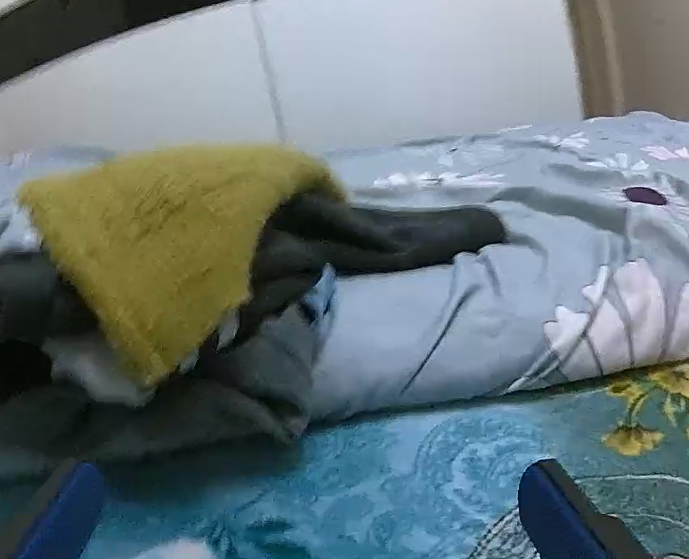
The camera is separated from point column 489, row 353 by 26.6 cm.
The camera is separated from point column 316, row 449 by 25.6 cm.
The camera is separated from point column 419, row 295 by 30.0 cm.
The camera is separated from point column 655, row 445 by 19.9 cm.
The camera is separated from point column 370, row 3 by 139.3 cm.
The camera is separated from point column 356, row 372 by 26.8 cm.
